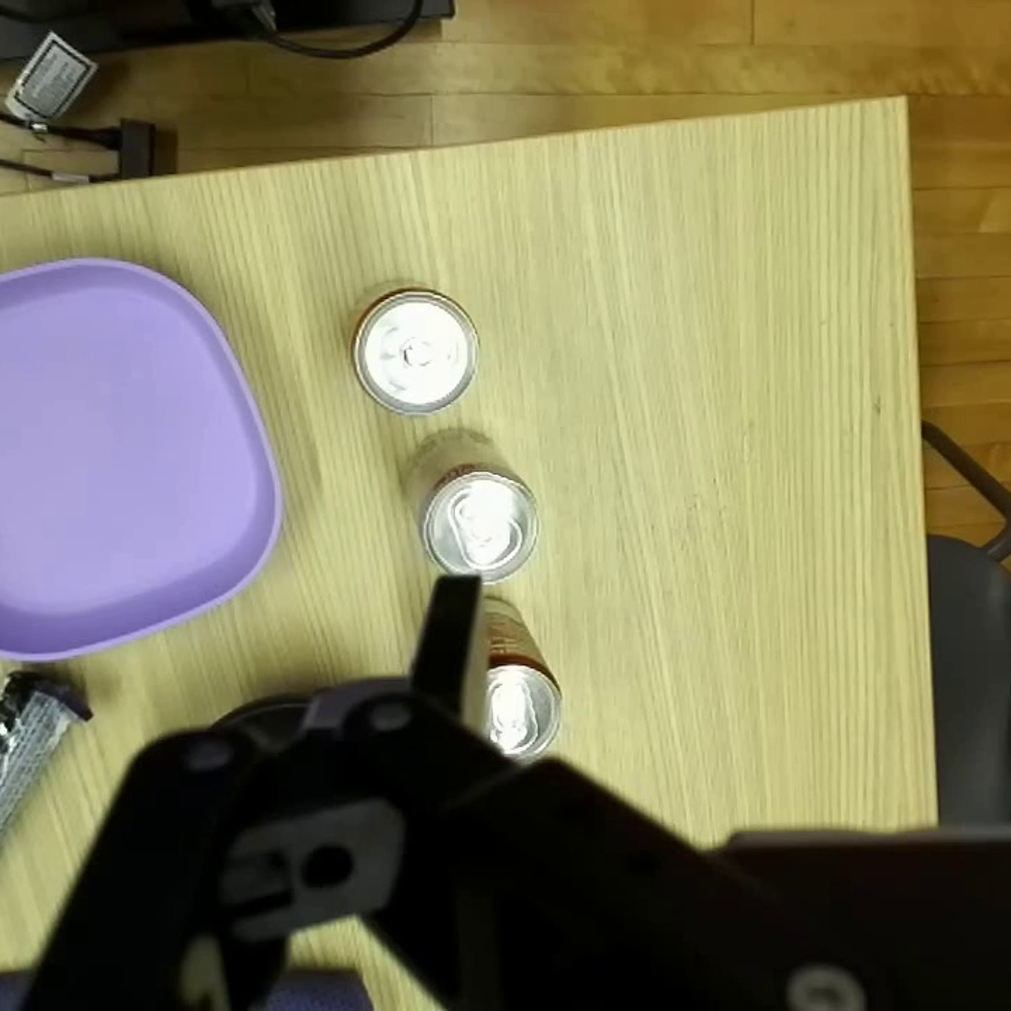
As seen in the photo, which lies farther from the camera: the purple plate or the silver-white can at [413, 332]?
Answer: The purple plate.
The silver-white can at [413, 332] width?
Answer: About 5.4 centimetres.
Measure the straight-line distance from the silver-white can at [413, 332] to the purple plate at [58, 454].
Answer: About 21.0 centimetres.
